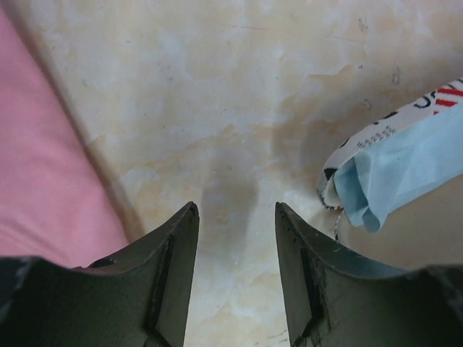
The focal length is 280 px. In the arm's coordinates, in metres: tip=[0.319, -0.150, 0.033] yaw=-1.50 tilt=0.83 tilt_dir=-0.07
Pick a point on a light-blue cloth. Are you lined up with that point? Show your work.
Light-blue cloth: pixel (401, 168)
Going straight down, the gripper lands at: (232, 204)
Offset right in the picture: about 0.090 m
Offset up in the picture: about 0.022 m
Picture right, in the arm's axes = (cos(yaw), sin(yaw)) = (cos(-1.50), sin(-1.50)) = (0.071, -0.997)
Picture up, in the arm's axes = (-sin(yaw), cos(yaw)) = (0.997, 0.071)
Move = offset right * picture right + offset up * picture up = 0.090 * (0.071, -0.997) + 0.022 * (0.997, 0.071) = (0.028, -0.088) m
Target = tip + move = (0.319, -0.150) + (0.028, -0.088) = (0.347, -0.238) m
Distance to move = sqrt(0.028^2 + (-0.088)^2) = 0.092 m
Lined up (within 0.02 m)? 0.092 >= 0.02, so no
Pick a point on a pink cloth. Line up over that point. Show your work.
Pink cloth: pixel (58, 217)
Going straight down, the gripper lands at: (232, 204)
Offset right in the picture: about -0.088 m
Offset up in the picture: about -0.002 m
Picture right, in the arm's axes = (cos(yaw), sin(yaw)) = (cos(-1.50), sin(-1.50)) = (0.071, -0.997)
Picture up, in the arm's axes = (-sin(yaw), cos(yaw)) = (0.997, 0.071)
Move = offset right * picture right + offset up * picture up = -0.088 * (0.071, -0.997) + (-0.002) * (0.997, 0.071) = (-0.008, 0.088) m
Target = tip + move = (0.319, -0.150) + (-0.008, 0.088) = (0.311, -0.062) m
Distance to move = sqrt((-0.008)^2 + 0.088^2) = 0.088 m
Lined up before moving (within 0.02 m)? 0.088 >= 0.02, so no
